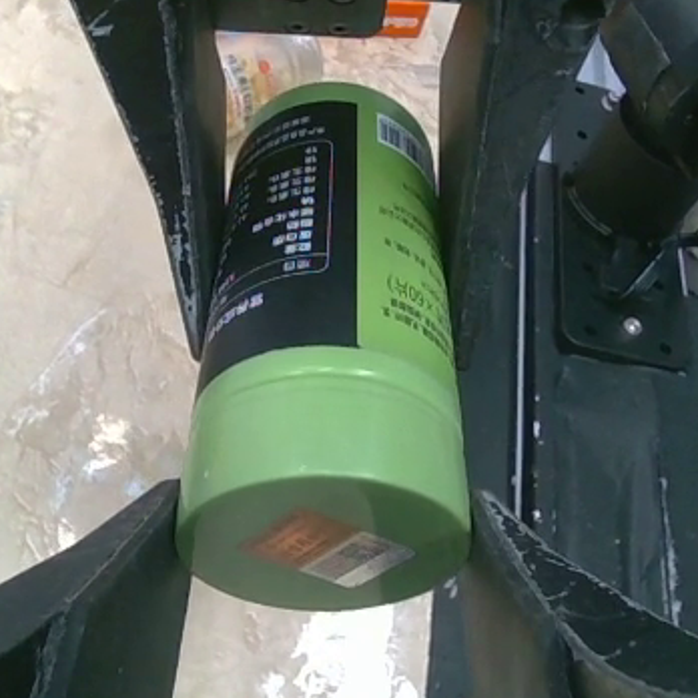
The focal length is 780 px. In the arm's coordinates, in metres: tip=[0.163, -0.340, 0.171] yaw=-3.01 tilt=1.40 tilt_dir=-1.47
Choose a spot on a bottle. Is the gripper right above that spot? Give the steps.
Bottle: pixel (265, 65)
Where the gripper would land: (326, 506)
Error right in the picture ≈ -0.019 m
Error up in the picture ≈ 0.268 m
Picture right, in the arm's axes = (cos(yaw), sin(yaw)) = (cos(-3.01), sin(-3.01)) = (-0.991, -0.131)
Picture up, in the arm's axes = (-sin(yaw), cos(yaw)) = (0.131, -0.991)
Move = error right · picture right + error up · picture up = -0.019 · (-0.991, -0.131) + 0.268 · (0.131, -0.991) = (0.054, -0.263) m
Target = tip + move = (0.163, -0.340) + (0.054, -0.263) = (0.217, -0.603) m
Distance to move = √(0.054² + (-0.263)²) = 0.268 m
Lined up (within 0.02 m)? 0.268 ≥ 0.02, so no
